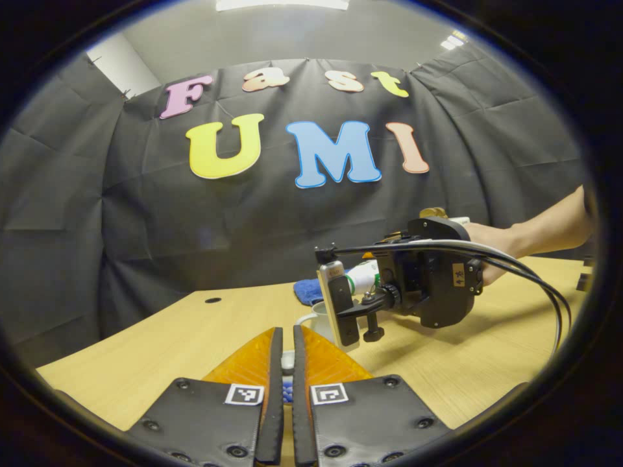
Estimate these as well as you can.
how far away is the spot at pixel (441, 170) from the camera in this shot
=> Its depth is about 33.4 in.
What distance separates the spot at pixel (387, 120) from the camera?
=> 31.9 in or so.
Give an estimate of the distance between the spot at pixel (441, 170) and the spot at pixel (431, 338).
=> About 36.4 in.
what is distance of the spot at pixel (320, 224) to the camera
=> 30.4 in or so.
